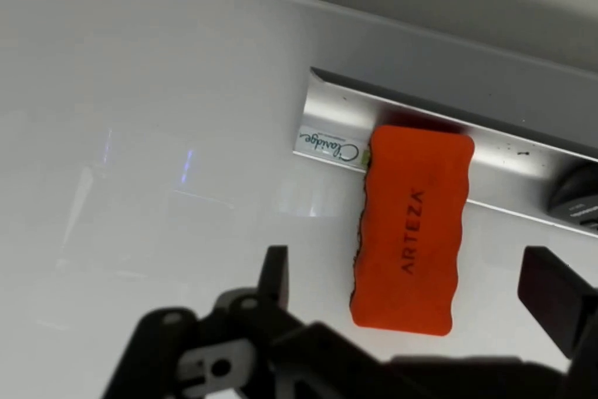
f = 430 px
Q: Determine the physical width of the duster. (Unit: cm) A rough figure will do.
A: 6 cm
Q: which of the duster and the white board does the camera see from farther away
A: the white board
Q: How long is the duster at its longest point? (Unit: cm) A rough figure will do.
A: 11 cm
